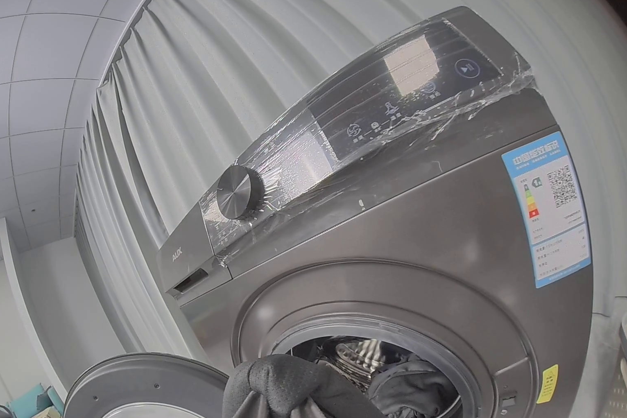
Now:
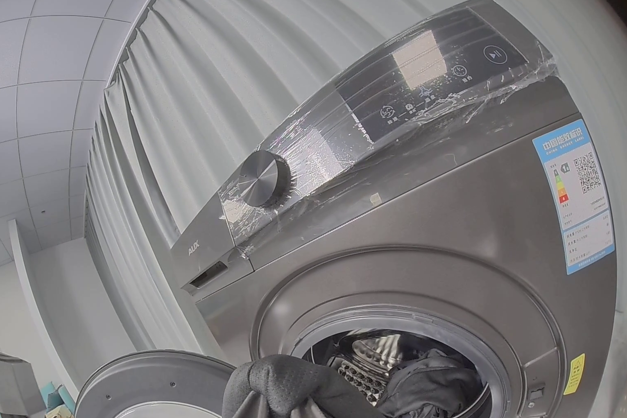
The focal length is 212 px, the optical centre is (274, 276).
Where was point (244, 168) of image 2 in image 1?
[221, 181]
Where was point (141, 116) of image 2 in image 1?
[132, 116]
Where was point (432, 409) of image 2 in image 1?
[410, 412]
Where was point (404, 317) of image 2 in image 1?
[373, 326]
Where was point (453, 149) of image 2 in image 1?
[418, 166]
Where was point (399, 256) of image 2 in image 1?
[366, 269]
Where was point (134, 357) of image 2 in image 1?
[121, 359]
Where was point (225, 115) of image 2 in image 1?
[214, 119]
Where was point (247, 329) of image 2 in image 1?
[229, 333]
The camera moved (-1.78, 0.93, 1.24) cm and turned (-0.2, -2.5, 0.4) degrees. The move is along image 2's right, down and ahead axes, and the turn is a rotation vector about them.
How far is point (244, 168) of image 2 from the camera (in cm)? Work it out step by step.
Same point in image 1: (221, 181)
Lens distortion: too large to triangulate
Depth by eye ≈ 21.7 cm
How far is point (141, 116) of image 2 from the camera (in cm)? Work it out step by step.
Same point in image 1: (132, 116)
Lens distortion: too large to triangulate
Depth by eye ≈ 108.5 cm
